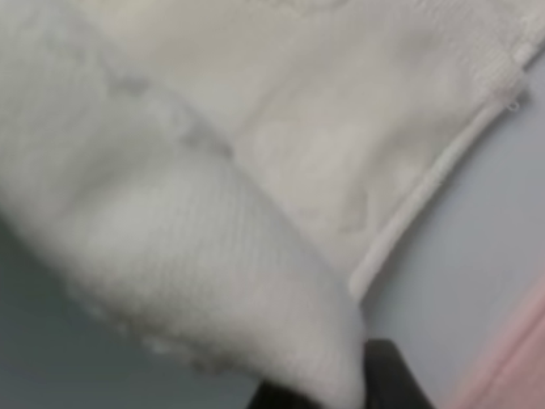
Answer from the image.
I want to know how far the spot at column 528, row 316 is from the camera. A rough figure will do. ~9 inches
The spot at column 484, row 110: more than 17 inches from the lens or not? nope
Estimate, in the real 3D scene, the distance from the spot at column 528, row 316 to the spot at column 176, row 19. A rough figure will do. ~5 inches
depth of the spot at column 389, row 133
A rough figure will do. ~8 inches
Let me know the depth of the spot at column 176, row 19. A rough figure will do. ~8 inches
